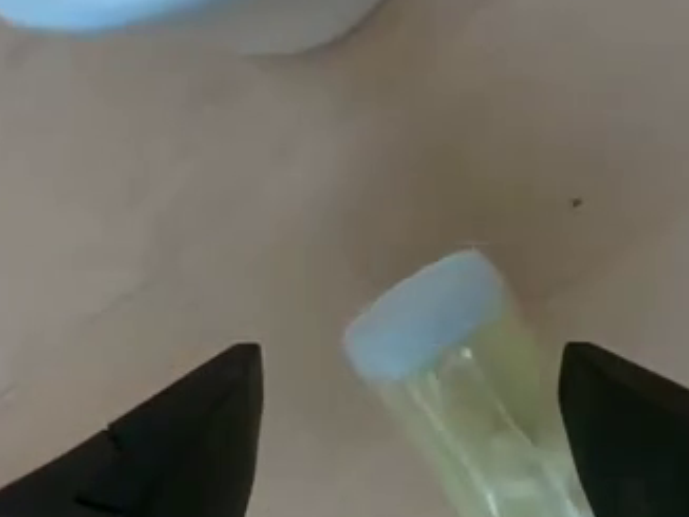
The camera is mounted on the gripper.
How far is the yellow-green bottle from the end of the gripper fingers?
Answer:
1.2 centimeters
